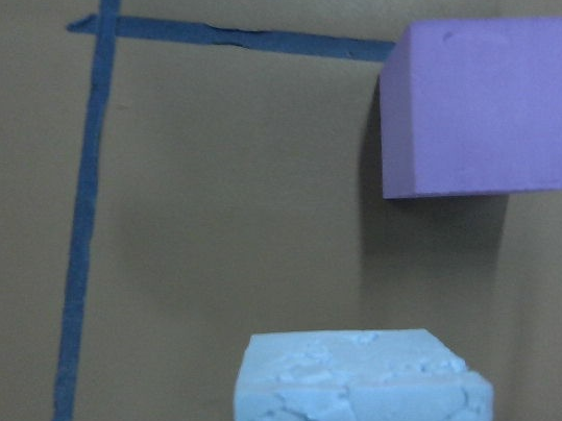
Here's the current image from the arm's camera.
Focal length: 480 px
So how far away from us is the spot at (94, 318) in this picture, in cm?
22.3 cm.

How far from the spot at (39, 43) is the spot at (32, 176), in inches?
2.4 in.

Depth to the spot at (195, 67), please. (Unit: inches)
8.8 in.

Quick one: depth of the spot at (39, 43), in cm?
22.5 cm.

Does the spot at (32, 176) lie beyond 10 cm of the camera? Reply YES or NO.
YES.

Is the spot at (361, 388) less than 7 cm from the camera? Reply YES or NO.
NO.

